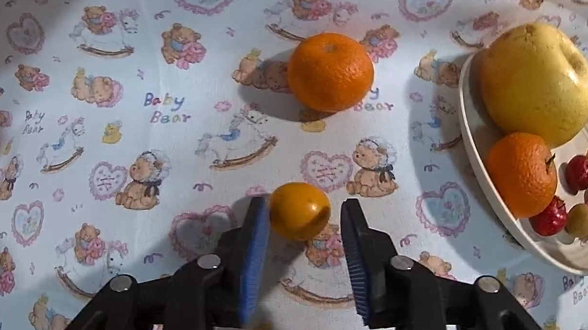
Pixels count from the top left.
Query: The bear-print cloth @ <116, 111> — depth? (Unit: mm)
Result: 179
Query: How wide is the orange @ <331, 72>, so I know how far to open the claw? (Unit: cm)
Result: 5
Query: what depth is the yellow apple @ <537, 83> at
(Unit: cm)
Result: 13
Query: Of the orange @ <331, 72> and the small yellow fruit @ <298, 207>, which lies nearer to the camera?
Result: small yellow fruit
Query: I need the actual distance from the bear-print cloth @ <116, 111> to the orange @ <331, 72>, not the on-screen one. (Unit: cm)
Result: 15
